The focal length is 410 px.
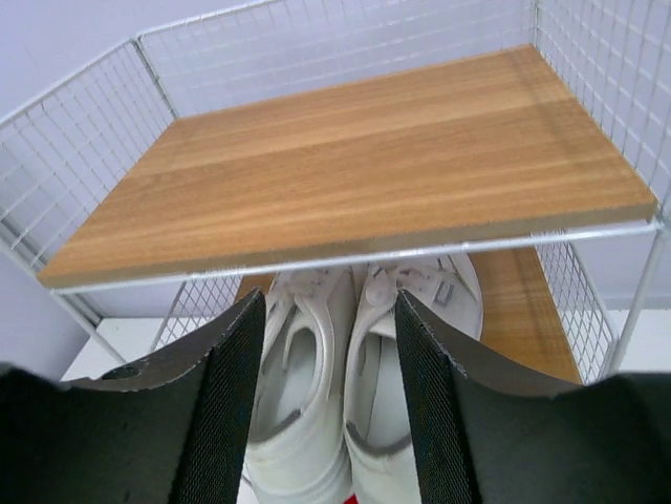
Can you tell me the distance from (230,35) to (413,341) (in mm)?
295

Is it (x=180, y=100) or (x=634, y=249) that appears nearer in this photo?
(x=180, y=100)

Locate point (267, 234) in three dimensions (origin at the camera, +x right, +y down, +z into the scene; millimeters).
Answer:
(-33, -8, 195)

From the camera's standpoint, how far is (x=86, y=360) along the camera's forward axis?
774 millimetres

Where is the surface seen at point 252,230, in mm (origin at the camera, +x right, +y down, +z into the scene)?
(-42, -10, 201)

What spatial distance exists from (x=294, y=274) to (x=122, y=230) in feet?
0.368

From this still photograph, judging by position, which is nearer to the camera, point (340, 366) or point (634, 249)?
point (340, 366)

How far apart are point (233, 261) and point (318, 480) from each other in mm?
135

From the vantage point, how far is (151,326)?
0.795 metres

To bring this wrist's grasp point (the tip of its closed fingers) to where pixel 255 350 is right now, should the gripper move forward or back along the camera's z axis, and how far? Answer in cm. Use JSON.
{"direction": "back", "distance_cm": 2.7}

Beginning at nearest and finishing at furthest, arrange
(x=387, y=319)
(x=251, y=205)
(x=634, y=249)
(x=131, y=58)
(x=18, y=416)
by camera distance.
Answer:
(x=18, y=416), (x=251, y=205), (x=387, y=319), (x=131, y=58), (x=634, y=249)

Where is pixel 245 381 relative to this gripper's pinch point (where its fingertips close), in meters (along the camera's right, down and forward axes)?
(-0.022, 0.017, -0.039)

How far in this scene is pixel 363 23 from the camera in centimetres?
29.5

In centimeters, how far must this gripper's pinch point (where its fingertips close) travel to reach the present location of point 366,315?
11.3

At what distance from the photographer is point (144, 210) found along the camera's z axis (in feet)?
0.796

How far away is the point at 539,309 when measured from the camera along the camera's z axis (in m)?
0.312

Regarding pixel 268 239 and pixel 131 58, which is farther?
pixel 131 58

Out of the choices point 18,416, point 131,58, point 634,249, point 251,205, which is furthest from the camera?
point 634,249

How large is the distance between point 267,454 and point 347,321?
9.7 centimetres

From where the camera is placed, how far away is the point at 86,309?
2.687 ft

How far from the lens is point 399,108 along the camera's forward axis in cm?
26.0

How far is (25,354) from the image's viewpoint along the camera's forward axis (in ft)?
2.356

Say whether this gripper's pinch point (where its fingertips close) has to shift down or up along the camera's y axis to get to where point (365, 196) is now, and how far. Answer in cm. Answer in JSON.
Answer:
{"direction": "up", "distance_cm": 4.4}

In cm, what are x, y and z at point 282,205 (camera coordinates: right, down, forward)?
(-2.8, -2.4, 21.0)

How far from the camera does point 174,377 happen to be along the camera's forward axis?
0.234 feet

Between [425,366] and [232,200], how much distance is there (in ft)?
0.534

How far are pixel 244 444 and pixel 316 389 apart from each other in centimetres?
12.6
